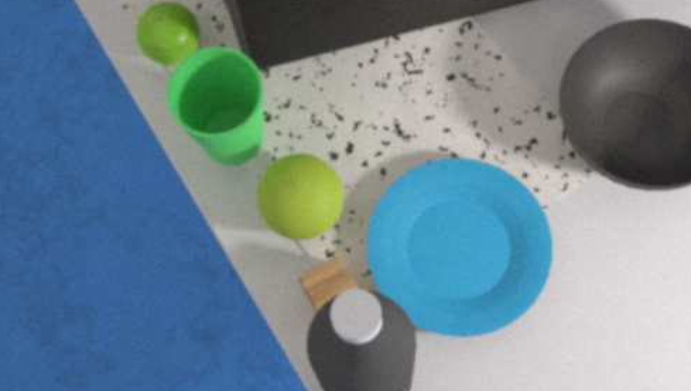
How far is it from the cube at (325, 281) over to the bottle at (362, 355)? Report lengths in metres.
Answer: 0.22 m.
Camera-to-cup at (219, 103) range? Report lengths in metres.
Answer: 0.99 m.
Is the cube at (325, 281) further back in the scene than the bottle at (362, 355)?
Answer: Yes.
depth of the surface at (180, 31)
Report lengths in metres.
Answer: 0.98 m.
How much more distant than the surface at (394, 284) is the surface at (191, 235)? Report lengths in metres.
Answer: 0.81 m.
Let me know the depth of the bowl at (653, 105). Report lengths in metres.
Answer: 0.99 m.
